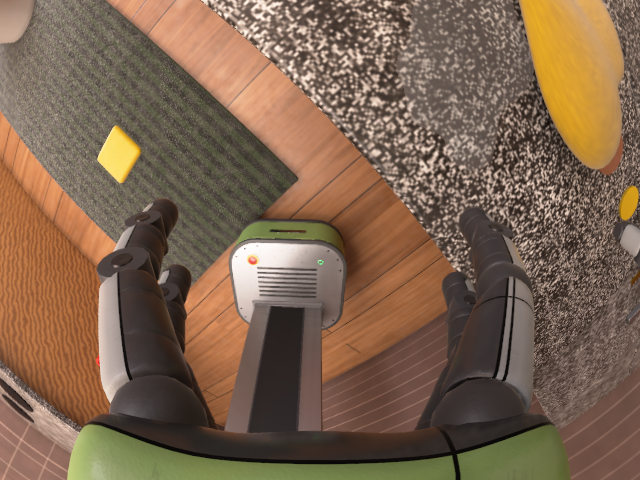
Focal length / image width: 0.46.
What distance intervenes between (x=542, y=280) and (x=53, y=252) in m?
2.014

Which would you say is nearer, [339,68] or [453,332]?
[453,332]

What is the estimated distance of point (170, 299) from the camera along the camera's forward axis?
0.114 meters

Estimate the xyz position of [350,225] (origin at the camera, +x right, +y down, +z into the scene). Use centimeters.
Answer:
(13.5, -6.4, 128.4)

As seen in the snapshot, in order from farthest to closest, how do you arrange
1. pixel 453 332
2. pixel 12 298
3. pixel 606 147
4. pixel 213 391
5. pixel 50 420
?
1. pixel 213 391
2. pixel 12 298
3. pixel 50 420
4. pixel 606 147
5. pixel 453 332

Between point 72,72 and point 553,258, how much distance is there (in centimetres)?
177.6

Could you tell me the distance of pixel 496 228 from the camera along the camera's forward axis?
101mm

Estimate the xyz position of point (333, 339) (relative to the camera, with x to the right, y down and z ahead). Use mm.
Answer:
(79, 579, 1629)

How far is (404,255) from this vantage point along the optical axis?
135.8 cm

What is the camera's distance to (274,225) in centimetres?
114.8

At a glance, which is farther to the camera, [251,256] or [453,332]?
[251,256]

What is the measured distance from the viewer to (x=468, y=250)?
0.269 meters

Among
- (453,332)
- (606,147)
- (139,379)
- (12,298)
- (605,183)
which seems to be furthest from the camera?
(12,298)

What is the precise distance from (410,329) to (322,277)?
80.9 cm

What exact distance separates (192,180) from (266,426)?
3.241ft

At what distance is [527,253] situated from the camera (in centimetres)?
27.2

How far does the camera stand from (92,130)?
1.014m

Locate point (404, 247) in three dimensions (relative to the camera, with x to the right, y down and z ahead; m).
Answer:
(0.399, 0.035, 1.338)

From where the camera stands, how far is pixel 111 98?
95.4cm

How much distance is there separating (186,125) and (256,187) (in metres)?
0.399

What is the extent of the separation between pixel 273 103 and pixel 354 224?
619 millimetres

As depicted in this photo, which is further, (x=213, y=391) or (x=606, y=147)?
(x=213, y=391)

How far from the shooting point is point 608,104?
0.471 ft
